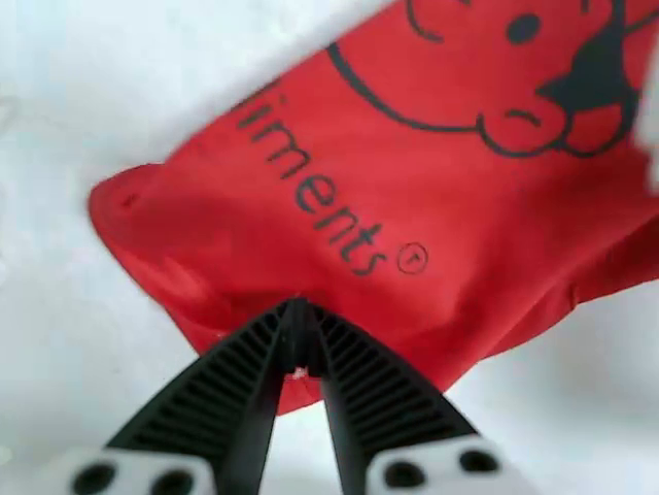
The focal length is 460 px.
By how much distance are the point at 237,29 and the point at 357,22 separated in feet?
0.125

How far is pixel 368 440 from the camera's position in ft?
0.272

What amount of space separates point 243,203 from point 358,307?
0.198 feet

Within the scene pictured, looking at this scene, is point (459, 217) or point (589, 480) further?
point (589, 480)

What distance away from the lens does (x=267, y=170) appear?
161mm

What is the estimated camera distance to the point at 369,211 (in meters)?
0.168

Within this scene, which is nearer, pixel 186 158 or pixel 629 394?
pixel 186 158

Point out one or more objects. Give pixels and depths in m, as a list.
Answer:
- red shirt (412, 197): 0.167 m

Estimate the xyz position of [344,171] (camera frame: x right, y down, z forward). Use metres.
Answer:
(0.005, -0.026, 0.162)

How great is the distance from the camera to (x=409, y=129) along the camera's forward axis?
0.157 m

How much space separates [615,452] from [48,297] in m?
0.281

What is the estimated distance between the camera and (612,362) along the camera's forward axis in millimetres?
214

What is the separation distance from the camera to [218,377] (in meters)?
0.097

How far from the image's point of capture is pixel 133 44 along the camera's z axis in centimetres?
14.9

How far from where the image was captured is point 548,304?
18.8cm

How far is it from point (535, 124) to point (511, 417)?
0.143 m

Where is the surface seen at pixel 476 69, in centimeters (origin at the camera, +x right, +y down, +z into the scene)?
(4.7, -5.7, 15.0)
